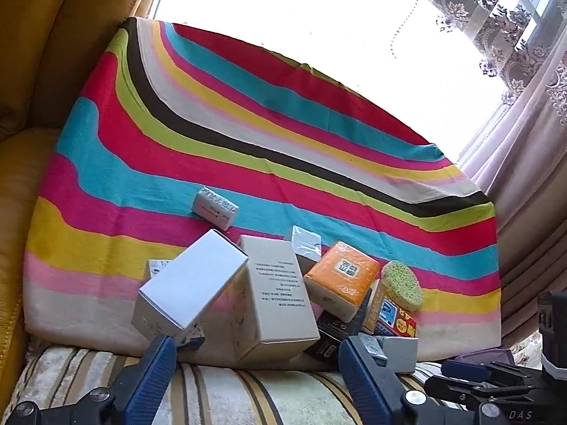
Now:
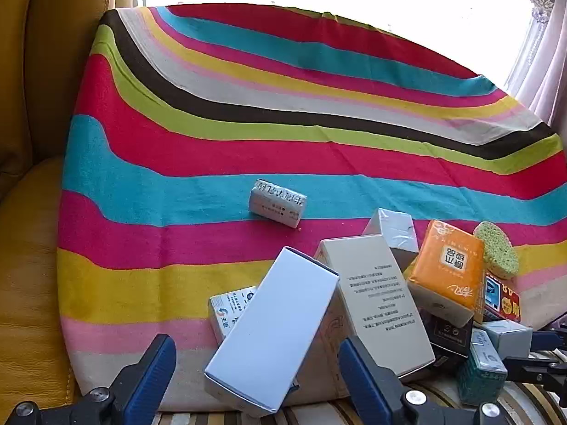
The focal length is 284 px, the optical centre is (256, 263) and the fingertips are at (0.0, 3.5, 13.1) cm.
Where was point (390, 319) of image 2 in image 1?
[284, 298]
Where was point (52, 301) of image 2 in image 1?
[18, 238]
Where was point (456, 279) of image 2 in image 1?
[345, 282]
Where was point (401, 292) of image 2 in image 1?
[297, 283]
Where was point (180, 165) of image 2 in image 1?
[144, 162]
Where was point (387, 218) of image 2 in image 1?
[299, 234]
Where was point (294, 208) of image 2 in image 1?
[227, 213]
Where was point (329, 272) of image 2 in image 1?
[240, 252]
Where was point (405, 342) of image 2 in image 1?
[294, 318]
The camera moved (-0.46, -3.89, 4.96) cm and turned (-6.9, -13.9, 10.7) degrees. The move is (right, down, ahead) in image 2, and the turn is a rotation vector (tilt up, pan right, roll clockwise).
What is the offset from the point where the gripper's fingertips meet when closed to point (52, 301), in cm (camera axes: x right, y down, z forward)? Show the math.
In image 1: (18, 238)
Lens distortion: too large to triangulate
Estimated depth ≈ 16.8 cm
Right of the camera ≈ -15.0 cm
Down from the camera ≈ 2.8 cm
From the fingertips = (right, down, depth) − fingertips = (-15.0, 2.8, 16.8) − (0.0, 3.5, 13.1) = (-15.0, -0.7, 3.7) cm
Between the fingers? no
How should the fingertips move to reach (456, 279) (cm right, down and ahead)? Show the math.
In image 1: (345, 282)
Lens distortion: noticeable, but triangulation still works here
Corrected for the turn = (345, 282) rotated by (6.9, 13.9, -10.7) degrees = (428, 222)
Disparity in y = 222 − 279 = -57 px
Pixels from centre = 222 − 263 = -41 px
Depth = (focal length × move down − pixels from centre × move ahead) / disparity = (284 × (-3.89) − (-41) × 4.96) / (-57) = (-1104.76 − (-203.36)) / (-57) = -901.4 / (-57) = 15.8 cm
Right of the camera ≈ 13.6 cm
Down from the camera ≈ 1.1 cm
From the fingertips = (right, down, depth) − fingertips = (13.6, 1.1, 15.8) − (0.0, 3.5, 13.1) = (13.6, -2.4, 2.7) cm
Between the fingers? no
